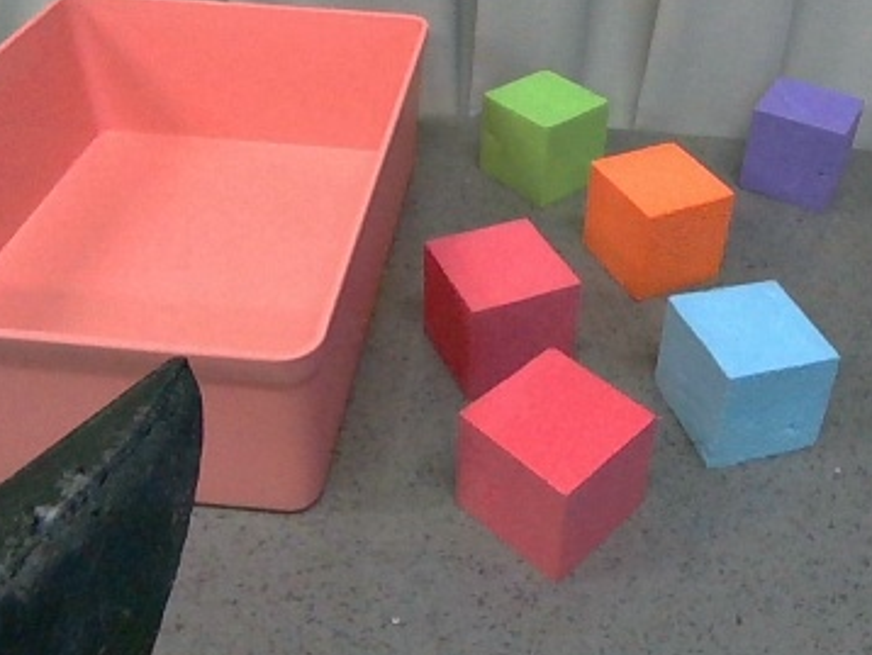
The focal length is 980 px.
Query: Which direction of camera yaw, right or left, would take the purple cube located at (807, 125) farther from the middle of the image?
Result: left
Query: To push the blue block located at (746, 368) off the nearer of the photo's left and right edges, which side of it do I poke, right or left?
Result: left
Query: Suppose the photo fades out column by column, beginning on the left. Is the purple cube located at (807, 125) gone before the middle of the picture?
Result: no
